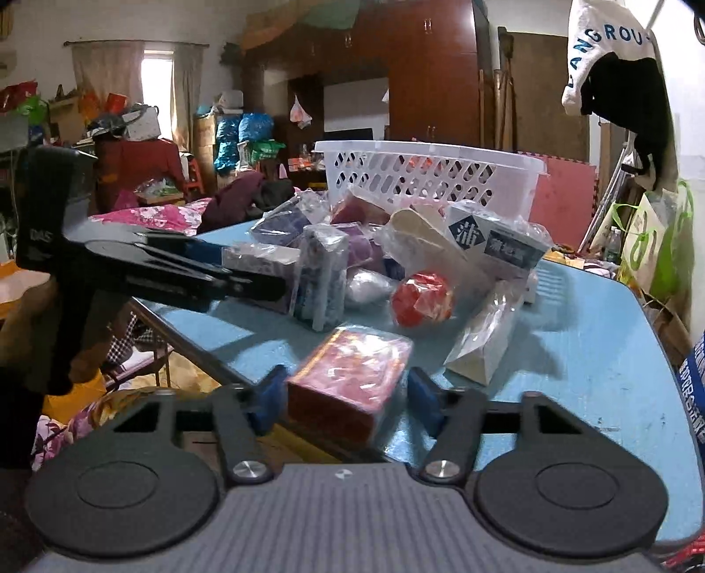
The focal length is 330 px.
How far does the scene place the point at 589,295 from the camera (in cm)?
29.4

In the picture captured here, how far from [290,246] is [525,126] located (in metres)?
2.889

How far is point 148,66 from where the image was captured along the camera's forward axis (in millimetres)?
2551

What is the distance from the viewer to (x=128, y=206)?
7.766 feet

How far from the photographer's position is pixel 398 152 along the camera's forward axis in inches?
12.58

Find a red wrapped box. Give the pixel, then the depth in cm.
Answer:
[352,378], 12.0 cm

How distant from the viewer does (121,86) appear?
2352 mm

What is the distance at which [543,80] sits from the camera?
201.0 centimetres

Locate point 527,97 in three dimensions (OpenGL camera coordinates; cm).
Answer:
(153.8, 170.2, -215.8)

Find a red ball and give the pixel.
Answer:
(422,300)

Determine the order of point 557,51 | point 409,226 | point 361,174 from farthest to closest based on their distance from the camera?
point 557,51 → point 361,174 → point 409,226

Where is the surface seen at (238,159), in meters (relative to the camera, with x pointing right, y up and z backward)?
(-1.181, 1.444, -3.176)

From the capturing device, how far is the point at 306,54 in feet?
8.668

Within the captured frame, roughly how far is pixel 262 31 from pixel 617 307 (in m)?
4.118

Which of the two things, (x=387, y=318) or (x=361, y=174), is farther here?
(x=361, y=174)

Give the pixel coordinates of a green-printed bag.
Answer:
[651, 238]

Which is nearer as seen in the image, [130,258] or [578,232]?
[130,258]

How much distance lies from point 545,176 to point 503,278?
2.733 meters

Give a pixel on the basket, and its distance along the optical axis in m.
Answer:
[432, 172], 0.320 m

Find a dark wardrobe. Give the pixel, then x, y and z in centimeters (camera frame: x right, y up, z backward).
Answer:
[432, 74], at (65.8, 173.0, -211.5)

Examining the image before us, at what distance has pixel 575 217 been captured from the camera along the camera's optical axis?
221.3cm

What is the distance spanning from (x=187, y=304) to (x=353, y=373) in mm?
108
